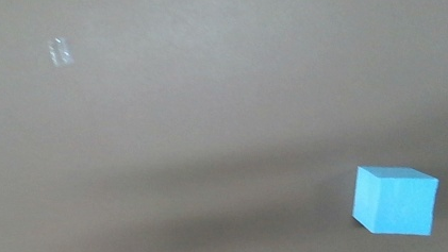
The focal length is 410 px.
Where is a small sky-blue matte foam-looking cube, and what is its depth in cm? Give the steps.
Location: (395, 198)
Opposite edges: (355, 199), (434, 201)
Span in pixels = √((434 − 355)² + (201 − 199)²) = 79 px
Actual span ≈ 7.8 cm
Depth = focal length × actual span / span in pixels = 410 × 7.8 / 79 = 40.5 cm
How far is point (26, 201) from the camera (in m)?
0.51
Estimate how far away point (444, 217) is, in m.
0.47
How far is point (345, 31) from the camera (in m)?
0.43
